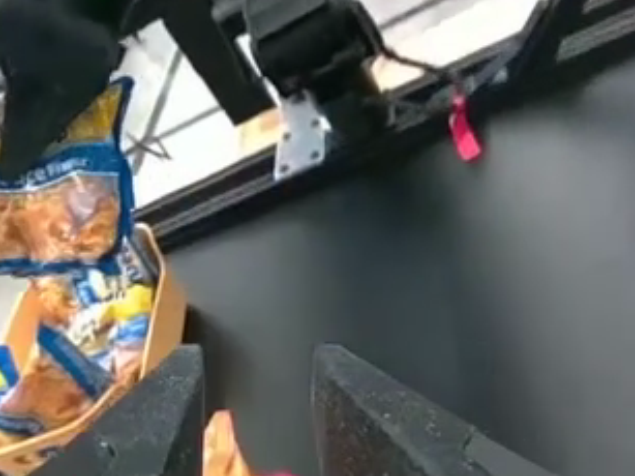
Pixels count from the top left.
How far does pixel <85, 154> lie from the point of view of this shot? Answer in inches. 11.8
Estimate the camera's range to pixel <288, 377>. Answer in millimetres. 455
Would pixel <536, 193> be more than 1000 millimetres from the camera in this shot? no
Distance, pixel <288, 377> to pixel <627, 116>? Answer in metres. 0.283
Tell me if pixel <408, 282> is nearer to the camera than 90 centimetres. yes
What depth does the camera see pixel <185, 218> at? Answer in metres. 0.654
